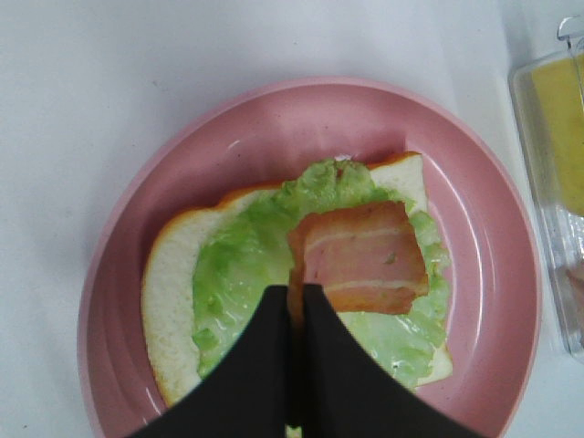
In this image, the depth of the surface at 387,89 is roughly 19.1 centimetres.
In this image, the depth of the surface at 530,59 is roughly 25.2 centimetres.
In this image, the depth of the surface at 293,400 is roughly 10.6 centimetres.
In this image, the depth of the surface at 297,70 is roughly 21.3 centimetres.
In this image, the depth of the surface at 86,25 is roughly 18.5 centimetres.
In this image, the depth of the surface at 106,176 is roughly 19.0 centimetres.
